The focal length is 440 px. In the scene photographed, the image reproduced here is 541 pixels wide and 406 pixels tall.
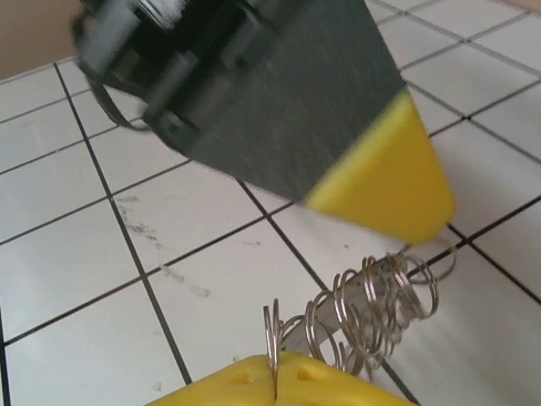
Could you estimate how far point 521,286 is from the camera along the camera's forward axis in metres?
0.265

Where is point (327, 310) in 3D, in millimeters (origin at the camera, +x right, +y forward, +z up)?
(14, 106, -26)

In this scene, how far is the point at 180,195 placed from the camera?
1.187 feet

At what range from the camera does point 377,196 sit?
103 mm

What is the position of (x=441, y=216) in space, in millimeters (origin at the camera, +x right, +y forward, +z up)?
(44, 112, -4)

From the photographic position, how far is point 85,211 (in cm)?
36.2

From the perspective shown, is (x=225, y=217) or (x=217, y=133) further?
(x=225, y=217)

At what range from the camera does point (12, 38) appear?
60.2cm

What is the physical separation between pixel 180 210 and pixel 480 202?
0.226 metres

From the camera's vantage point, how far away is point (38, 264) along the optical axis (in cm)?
32.7

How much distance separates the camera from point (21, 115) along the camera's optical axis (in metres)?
0.489

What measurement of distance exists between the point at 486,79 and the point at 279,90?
1.281ft

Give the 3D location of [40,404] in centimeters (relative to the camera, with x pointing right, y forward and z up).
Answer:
(-13.4, 24.9, -11.8)

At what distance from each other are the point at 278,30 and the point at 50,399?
0.250 metres

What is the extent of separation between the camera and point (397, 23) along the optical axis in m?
0.528

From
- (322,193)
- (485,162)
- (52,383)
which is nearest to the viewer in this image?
(322,193)

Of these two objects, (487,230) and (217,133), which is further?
(487,230)

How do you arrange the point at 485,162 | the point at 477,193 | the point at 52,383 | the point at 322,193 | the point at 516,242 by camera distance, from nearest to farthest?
the point at 322,193 < the point at 52,383 < the point at 516,242 < the point at 477,193 < the point at 485,162

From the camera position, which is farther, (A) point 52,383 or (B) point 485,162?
(B) point 485,162

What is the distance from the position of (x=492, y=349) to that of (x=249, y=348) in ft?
0.449

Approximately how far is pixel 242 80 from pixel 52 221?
308 mm

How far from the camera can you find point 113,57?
110mm

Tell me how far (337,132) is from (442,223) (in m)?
0.038
